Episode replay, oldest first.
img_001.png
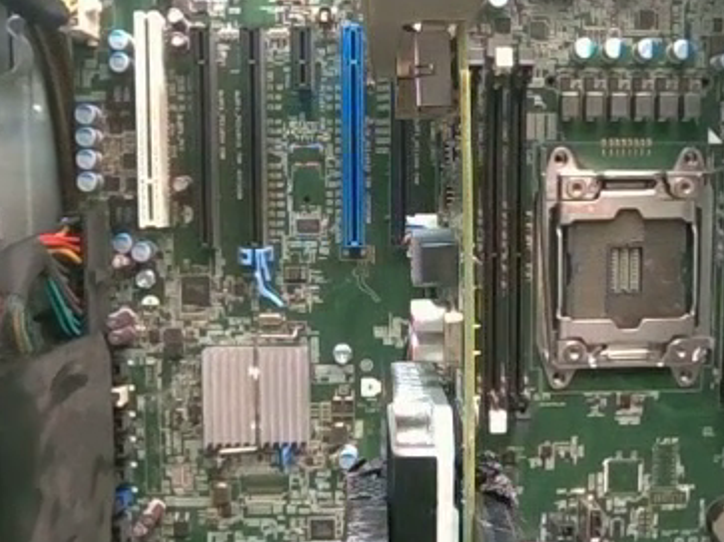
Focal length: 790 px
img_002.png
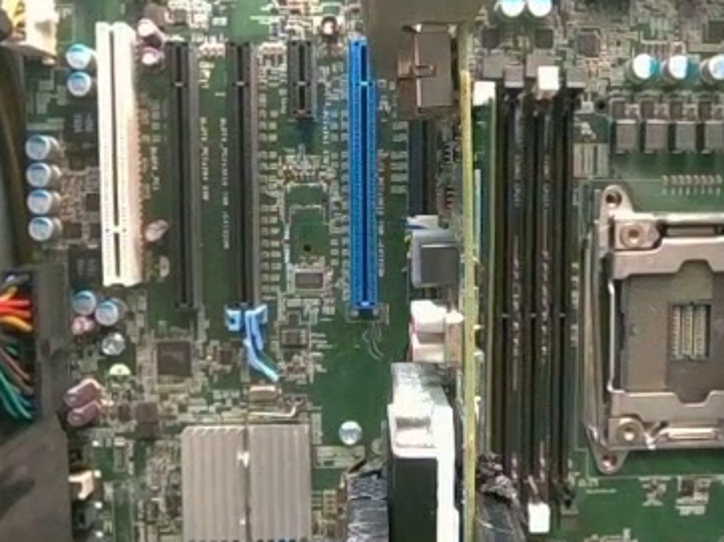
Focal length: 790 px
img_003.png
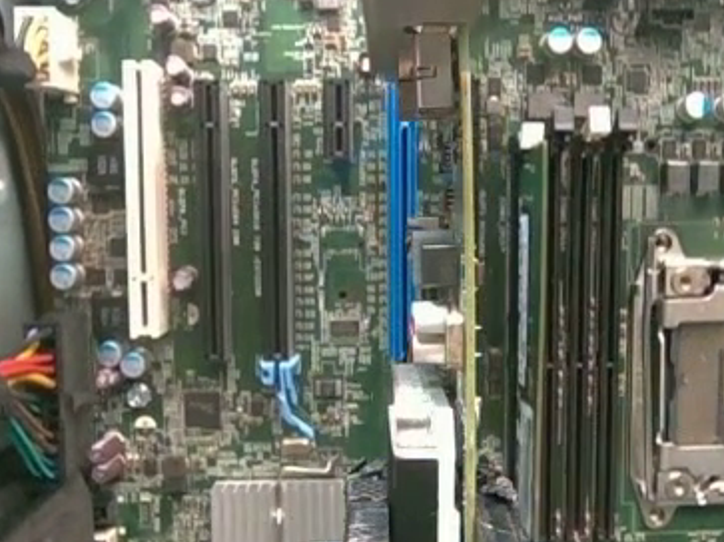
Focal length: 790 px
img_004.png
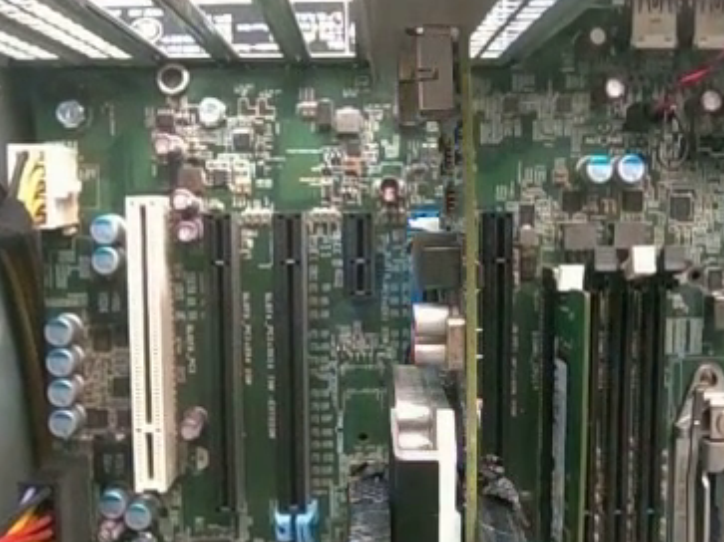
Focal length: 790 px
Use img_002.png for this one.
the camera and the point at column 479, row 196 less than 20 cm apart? No
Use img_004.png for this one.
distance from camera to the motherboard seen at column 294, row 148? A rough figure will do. About 24 cm.
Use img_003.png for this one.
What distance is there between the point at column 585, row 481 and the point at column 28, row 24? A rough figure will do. Around 23 cm, point to point.
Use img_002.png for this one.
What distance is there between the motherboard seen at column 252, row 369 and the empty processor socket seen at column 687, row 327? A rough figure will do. ~15 cm
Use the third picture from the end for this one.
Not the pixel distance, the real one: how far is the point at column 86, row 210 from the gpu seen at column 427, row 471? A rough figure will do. Around 19 cm, point to point.
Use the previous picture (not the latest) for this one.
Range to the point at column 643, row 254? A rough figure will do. Roughly 26 cm from the viewpoint.
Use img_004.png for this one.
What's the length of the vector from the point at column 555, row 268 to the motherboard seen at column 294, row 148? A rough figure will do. About 9 cm apart.
